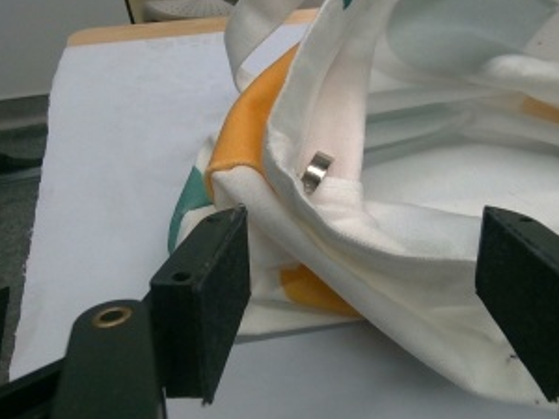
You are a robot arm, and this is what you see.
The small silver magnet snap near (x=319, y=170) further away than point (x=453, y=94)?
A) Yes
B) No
B)
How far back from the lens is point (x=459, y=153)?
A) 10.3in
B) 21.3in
A)
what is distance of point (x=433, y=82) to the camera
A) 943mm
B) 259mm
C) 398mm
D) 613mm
B)
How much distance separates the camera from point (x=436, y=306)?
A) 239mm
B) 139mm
B)
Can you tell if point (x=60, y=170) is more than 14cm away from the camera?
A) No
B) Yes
B)
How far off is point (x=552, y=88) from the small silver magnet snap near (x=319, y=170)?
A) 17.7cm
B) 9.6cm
A)
